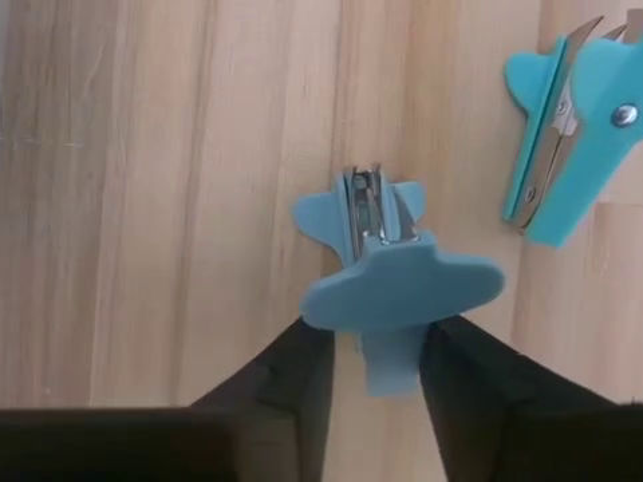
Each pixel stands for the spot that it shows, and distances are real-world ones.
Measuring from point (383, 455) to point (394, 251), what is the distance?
0.255ft

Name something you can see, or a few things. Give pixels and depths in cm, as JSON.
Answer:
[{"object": "light blue staple remover", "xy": [381, 273], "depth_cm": 7.5}]

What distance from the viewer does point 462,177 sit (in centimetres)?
12.1

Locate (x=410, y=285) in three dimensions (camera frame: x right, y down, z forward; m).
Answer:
(0.016, 0.008, 0.077)

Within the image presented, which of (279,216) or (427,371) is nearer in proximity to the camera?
(427,371)

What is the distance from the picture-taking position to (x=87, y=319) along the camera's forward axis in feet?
0.39

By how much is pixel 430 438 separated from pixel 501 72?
0.11 meters

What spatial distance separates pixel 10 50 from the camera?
0.377ft

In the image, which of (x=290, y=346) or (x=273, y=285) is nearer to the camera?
(x=290, y=346)

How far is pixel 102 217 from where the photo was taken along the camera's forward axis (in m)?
0.12

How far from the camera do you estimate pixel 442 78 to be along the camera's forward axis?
11.9 cm

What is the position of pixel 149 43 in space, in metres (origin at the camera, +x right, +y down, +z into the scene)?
(-0.045, -0.052, 0.116)

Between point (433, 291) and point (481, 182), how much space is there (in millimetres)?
56

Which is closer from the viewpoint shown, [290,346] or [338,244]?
[290,346]

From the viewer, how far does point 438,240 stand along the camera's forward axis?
12.1cm

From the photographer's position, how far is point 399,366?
0.10 m

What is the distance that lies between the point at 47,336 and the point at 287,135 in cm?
8.4

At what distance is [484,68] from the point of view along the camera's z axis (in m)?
0.12
